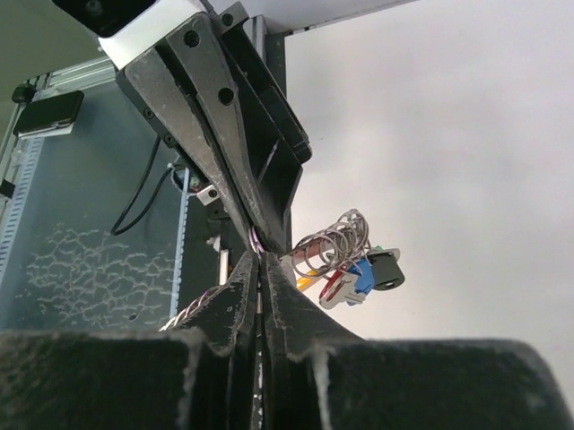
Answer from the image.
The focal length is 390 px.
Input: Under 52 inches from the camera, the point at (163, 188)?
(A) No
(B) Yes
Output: B
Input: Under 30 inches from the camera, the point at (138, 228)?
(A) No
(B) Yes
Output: B
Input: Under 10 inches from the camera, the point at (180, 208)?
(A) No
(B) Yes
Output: A
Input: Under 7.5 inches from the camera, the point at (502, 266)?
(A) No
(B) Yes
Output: A
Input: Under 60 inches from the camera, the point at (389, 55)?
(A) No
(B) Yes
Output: B
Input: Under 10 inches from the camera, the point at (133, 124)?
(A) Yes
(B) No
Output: B
